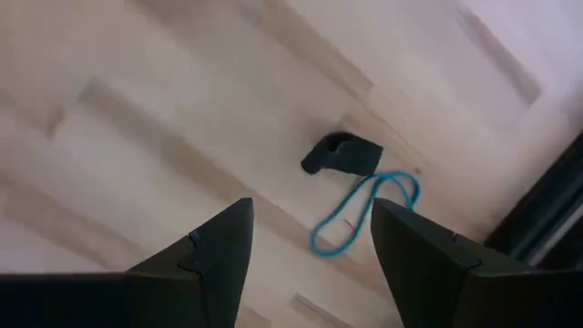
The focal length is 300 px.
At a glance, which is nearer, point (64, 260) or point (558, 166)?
point (64, 260)

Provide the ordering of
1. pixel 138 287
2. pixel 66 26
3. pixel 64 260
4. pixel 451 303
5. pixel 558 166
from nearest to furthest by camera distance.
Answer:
pixel 138 287, pixel 451 303, pixel 66 26, pixel 64 260, pixel 558 166

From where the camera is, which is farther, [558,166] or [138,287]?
[558,166]

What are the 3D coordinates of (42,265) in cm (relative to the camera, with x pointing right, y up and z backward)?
(-15.4, -6.3, -18.2)

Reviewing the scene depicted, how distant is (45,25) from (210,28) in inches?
3.39

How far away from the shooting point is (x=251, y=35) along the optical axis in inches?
6.75

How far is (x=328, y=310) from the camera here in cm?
21.8

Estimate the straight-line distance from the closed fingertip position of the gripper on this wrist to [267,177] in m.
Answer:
0.086

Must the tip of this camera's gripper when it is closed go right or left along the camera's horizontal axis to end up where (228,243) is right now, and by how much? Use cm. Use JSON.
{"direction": "left", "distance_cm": 2.6}

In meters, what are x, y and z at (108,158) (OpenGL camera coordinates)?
(-0.108, 0.003, -0.175)

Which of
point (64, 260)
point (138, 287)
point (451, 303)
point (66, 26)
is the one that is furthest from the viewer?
point (64, 260)

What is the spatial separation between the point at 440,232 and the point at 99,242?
19.4cm

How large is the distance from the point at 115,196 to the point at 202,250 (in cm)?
14.3

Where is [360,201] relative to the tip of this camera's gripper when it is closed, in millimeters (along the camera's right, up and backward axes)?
(37, -7, -94)

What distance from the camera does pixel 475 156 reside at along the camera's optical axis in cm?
20.8

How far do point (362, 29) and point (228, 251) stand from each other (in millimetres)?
159

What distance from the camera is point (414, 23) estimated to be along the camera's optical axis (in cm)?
18.3

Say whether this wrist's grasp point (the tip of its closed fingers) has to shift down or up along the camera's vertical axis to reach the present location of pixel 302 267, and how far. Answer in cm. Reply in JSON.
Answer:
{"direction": "down", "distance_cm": 5.4}

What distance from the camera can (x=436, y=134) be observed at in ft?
0.659

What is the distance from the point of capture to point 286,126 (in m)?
0.185

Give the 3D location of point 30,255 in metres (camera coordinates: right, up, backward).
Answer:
(-0.159, -0.056, -0.180)

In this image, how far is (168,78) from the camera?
0.170m

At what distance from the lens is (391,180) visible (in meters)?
0.203

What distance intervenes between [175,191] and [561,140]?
0.900 feet

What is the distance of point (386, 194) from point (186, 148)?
135 millimetres

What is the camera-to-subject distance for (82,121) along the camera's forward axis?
0.169 metres

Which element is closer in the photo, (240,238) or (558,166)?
(240,238)
